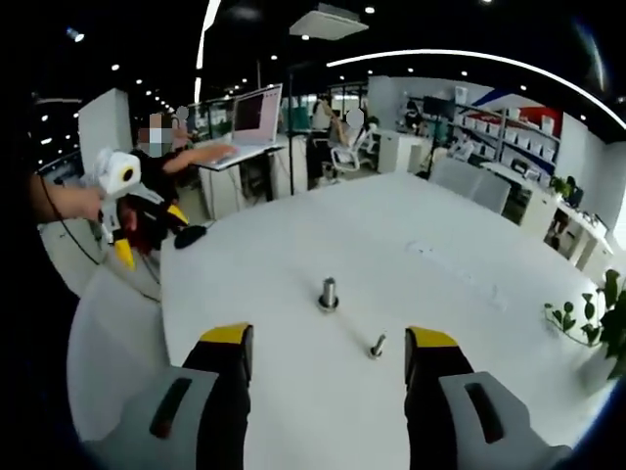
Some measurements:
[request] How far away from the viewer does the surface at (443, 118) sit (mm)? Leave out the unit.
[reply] 2544
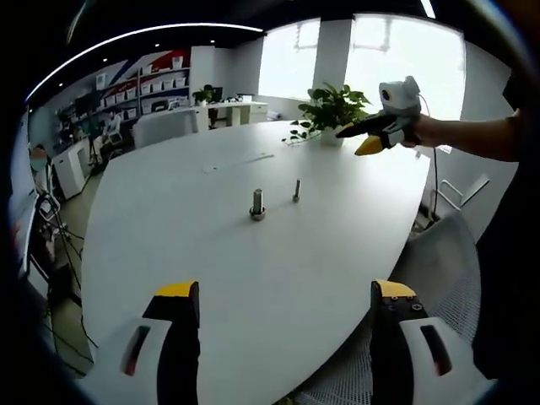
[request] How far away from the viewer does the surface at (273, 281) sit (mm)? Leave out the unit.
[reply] 272
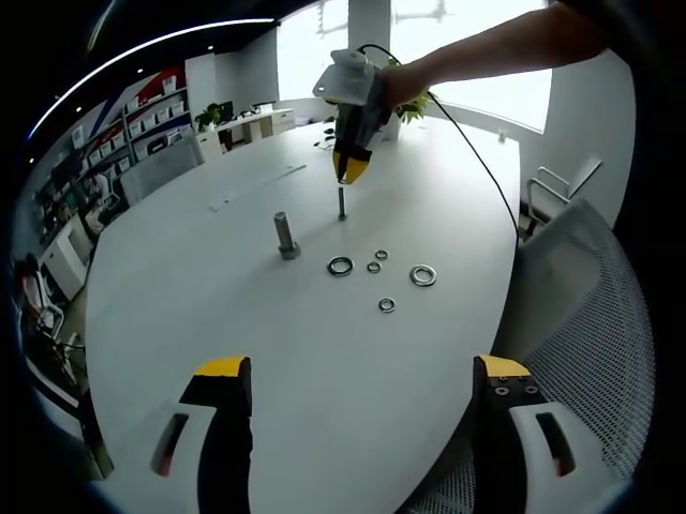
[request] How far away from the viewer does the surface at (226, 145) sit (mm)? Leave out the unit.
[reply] 2221
